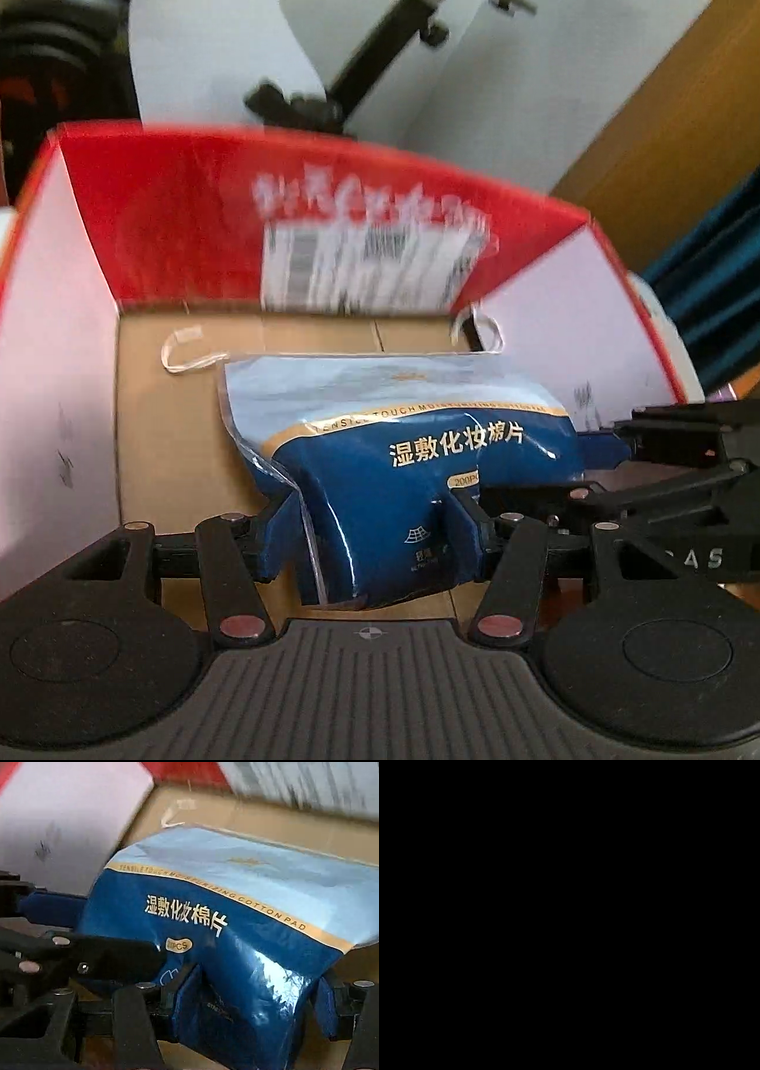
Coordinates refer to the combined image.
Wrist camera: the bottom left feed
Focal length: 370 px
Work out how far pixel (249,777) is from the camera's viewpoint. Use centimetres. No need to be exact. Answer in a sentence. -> In camera coordinates, pixel (249,777) has a depth of 25 cm.
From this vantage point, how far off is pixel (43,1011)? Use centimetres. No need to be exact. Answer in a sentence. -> In camera coordinates, pixel (43,1011) has a depth of 9 cm.
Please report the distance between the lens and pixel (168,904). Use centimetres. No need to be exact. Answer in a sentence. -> Seen from the camera, pixel (168,904) lies at a depth of 16 cm.
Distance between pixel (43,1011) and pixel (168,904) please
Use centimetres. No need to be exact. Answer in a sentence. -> distance from pixel (43,1011) to pixel (168,904) is roughly 9 cm
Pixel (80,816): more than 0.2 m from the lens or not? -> Yes
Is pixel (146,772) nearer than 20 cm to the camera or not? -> No
